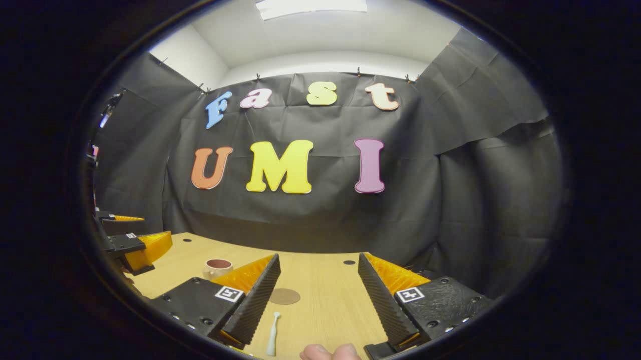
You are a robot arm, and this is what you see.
Input: For my depth test, please say which of the coaster at <284, 296> and the surface at <329, 173> is the farther object. Reply in plain English.
Output: The surface at <329, 173> is further away.
Input: How far is the surface at <329, 263> from me, looking through this camera? Reply in plain English.
Output: 62.7 cm or so.
Input: From this vantage point, how far off is the surface at <276, 169>? Reply in plain English.
Output: Somewhere near 83.6 cm.
Input: Can you measure the coaster at <284, 296> to the surface at <276, 169>? Reply in plain English.
Output: Straight line: 68.8 cm.
Input: How far back from the lens is the surface at <299, 187>? Reply in plain English.
Output: I'd estimate 80.0 cm.
Input: Say the depth of the surface at <338, 223>. Reply in plain English.
Output: The camera is 75.7 cm from the surface at <338, 223>.
Input: How far off is the surface at <396, 136> from whoever took this picture? Reply in plain English.
Output: It's 78.9 cm away.
